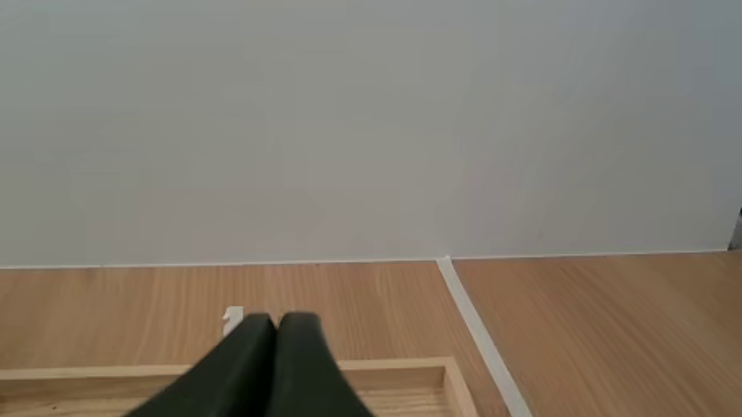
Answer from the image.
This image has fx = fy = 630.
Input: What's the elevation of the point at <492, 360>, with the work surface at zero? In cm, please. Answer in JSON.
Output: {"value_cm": 0.0}
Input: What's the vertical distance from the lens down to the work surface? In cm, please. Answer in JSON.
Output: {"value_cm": 25.6}
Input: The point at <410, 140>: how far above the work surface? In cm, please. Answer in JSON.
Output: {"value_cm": 10.2}
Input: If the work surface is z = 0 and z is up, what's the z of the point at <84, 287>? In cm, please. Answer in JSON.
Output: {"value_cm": 0.0}
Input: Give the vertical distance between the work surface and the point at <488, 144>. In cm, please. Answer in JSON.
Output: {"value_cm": 10.0}
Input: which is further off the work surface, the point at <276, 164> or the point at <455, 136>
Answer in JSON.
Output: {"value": "point at <455, 136>"}
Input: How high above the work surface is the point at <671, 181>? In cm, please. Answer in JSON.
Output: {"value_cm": 7.0}
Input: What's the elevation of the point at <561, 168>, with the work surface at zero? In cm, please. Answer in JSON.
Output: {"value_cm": 8.0}
